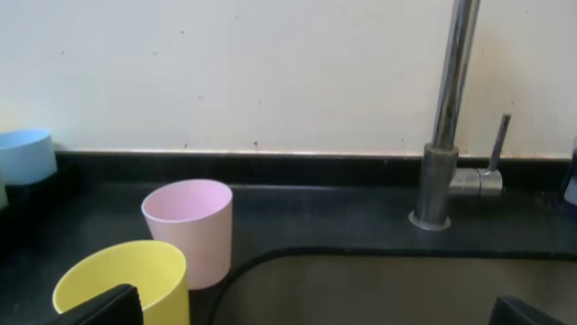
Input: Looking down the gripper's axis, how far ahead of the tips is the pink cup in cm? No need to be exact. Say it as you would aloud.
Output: twenty-two centimetres
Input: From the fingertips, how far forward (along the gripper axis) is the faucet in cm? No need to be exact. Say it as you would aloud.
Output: twenty-nine centimetres
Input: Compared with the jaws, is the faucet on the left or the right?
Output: right
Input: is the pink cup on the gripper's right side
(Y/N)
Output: N
